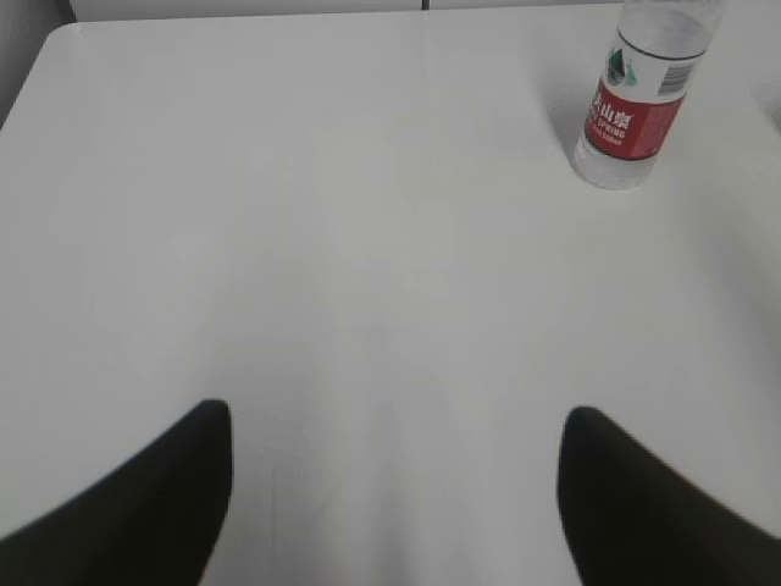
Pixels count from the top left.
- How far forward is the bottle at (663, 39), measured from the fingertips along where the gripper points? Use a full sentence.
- In the pointing direction, the distance still to close between the jaws and the bottle at (663, 39) is 11.8 in.
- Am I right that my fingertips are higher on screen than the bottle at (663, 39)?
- No.
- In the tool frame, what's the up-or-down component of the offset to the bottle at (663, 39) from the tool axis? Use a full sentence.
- Seen from the wrist camera, the bottle at (663, 39) sits off the gripper axis vertically, at 3.1 in up.
